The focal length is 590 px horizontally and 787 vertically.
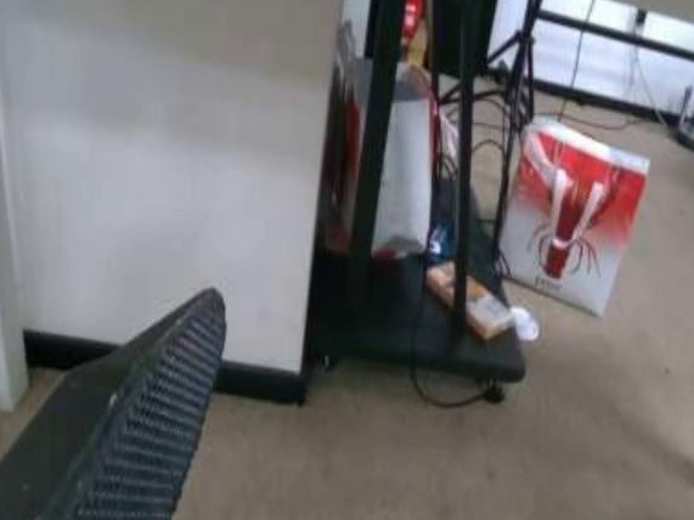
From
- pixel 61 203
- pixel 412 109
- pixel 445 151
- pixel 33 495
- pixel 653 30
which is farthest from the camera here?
pixel 653 30

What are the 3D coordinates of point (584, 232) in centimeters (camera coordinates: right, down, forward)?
(55.8, -4.7, 133.1)

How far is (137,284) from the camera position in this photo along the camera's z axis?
956 millimetres

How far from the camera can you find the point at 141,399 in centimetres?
8.8

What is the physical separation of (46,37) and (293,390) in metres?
0.53

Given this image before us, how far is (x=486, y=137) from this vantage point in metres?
2.10

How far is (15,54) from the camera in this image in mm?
828

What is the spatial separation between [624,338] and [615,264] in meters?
0.13

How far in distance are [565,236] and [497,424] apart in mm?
456

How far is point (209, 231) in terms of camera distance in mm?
918

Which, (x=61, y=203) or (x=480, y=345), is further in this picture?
(x=480, y=345)

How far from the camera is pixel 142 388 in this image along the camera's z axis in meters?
0.09

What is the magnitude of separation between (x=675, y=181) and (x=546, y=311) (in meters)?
1.28

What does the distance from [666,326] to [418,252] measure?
708 millimetres

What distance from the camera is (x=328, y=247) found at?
1242mm

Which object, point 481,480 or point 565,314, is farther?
point 565,314

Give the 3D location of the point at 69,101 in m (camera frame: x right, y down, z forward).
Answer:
(-0.375, -0.163, 0.849)

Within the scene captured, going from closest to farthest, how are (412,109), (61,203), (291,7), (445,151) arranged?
(291,7)
(61,203)
(412,109)
(445,151)

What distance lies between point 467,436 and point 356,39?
0.67 meters

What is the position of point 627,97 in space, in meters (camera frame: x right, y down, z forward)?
(1.426, -0.616, 2.833)

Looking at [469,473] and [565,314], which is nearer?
[469,473]

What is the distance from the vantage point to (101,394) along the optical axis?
0.286 feet

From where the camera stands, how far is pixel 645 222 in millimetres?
1882
